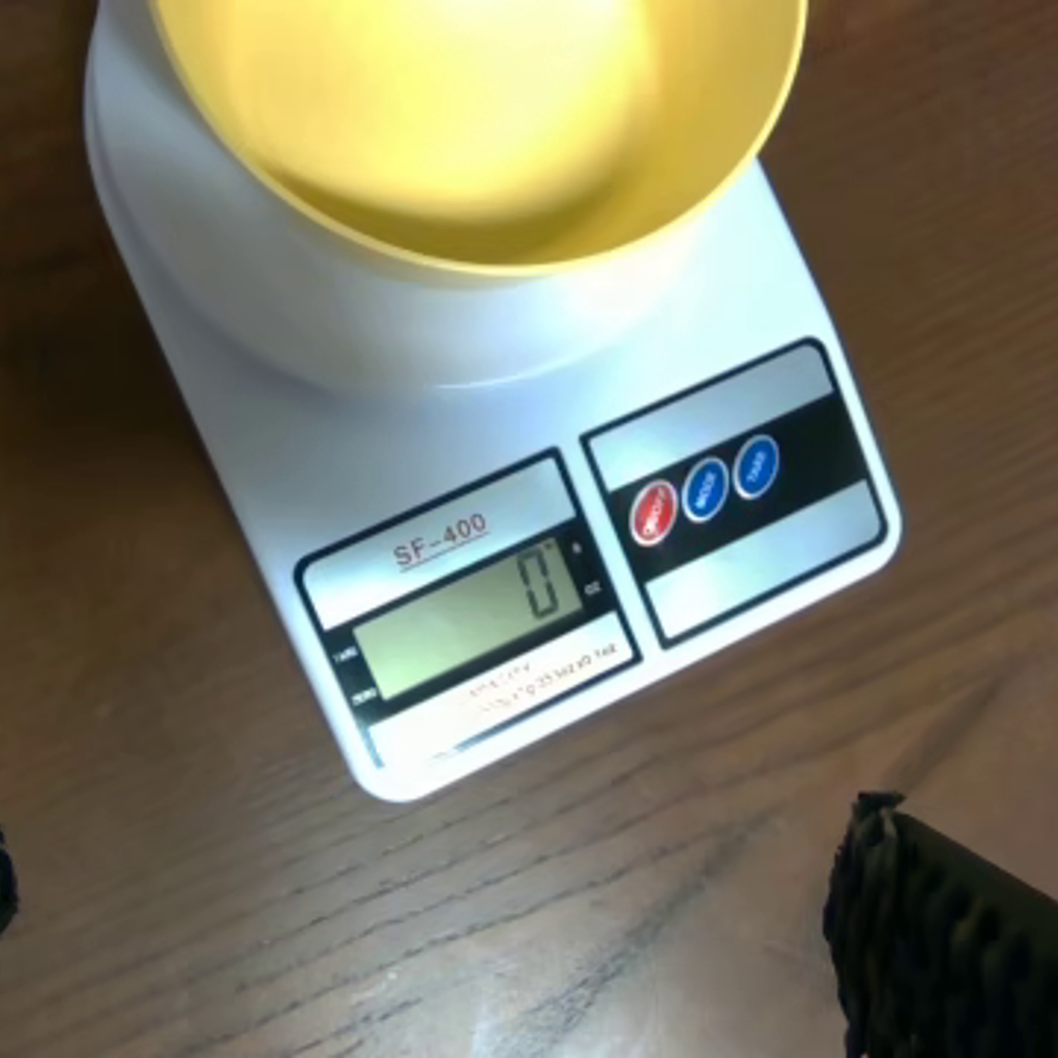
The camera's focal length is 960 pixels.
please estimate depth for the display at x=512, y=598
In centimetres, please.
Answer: 22
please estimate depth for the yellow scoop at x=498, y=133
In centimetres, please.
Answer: 21
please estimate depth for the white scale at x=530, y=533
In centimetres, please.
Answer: 22
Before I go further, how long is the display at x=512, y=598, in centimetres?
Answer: 5
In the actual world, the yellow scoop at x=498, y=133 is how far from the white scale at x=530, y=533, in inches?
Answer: 4
